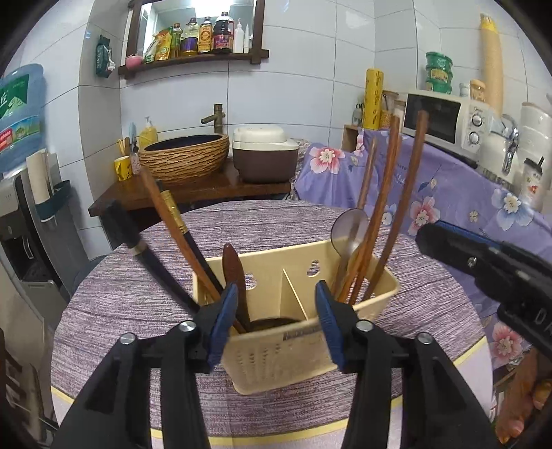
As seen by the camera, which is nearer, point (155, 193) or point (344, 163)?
point (155, 193)

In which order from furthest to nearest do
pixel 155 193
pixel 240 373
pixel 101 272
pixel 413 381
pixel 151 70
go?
pixel 151 70, pixel 101 272, pixel 240 373, pixel 155 193, pixel 413 381

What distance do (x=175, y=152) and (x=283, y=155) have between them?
360 mm

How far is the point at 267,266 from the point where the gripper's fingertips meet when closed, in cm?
4.2

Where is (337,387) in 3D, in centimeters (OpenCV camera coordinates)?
(7.2, 18.4, 19.4)

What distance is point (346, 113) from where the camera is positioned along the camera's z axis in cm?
109.4

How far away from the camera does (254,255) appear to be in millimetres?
162

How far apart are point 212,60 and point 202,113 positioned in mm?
291

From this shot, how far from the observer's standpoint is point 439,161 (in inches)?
22.85

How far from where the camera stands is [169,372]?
51mm

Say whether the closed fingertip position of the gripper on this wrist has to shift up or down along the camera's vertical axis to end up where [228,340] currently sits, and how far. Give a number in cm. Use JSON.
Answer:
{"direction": "down", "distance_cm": 2.4}

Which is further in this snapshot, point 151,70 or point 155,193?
point 151,70

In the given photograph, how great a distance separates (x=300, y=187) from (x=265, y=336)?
68.3 centimetres

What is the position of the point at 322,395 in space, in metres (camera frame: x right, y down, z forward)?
(0.053, 0.188, 0.185)

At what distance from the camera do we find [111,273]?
0.32 meters

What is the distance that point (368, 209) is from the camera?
32.93 inches

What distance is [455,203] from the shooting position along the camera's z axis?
51.7cm

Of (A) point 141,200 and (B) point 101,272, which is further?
(A) point 141,200

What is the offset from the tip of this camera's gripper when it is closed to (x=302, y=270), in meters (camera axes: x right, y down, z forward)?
(0.023, -0.001, 0.055)

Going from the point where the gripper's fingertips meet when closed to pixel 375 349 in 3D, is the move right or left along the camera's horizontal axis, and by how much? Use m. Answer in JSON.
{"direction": "right", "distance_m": 0.035}

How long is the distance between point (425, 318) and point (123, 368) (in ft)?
1.23

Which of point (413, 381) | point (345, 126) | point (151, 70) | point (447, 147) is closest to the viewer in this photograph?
point (413, 381)

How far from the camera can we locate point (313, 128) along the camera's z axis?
1.11 m

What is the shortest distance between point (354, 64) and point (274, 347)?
1.43m

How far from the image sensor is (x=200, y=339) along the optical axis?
7.2 cm

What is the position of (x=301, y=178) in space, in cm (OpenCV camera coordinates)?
(9.1, -19.6, 75.2)

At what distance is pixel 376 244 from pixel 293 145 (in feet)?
1.39
